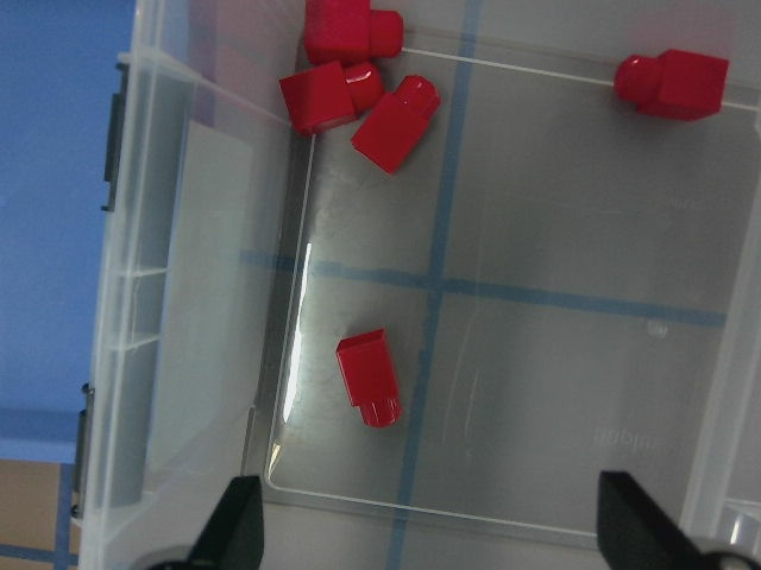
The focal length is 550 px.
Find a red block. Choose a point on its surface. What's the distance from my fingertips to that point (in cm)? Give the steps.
Where the fingertips would meet: pixel (426, 484), depth: about 16.0 cm
Red block: pixel (363, 355), depth: about 33.6 cm
Ahead = object depth - fingertip depth = 33.6 - 16.0 = 17.6 cm
Right of the fingertips: about -2.5 cm
Down from the fingertips: about -1.6 cm
Total distance = sqrt(ahead^2 + right^2 + down^2) = sqrt(17.6^2 + (-2.5)^2 + (-1.6)^2) = 17.8 cm
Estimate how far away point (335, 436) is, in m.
0.38
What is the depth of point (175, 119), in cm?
21.0
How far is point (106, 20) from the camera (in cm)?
34.6
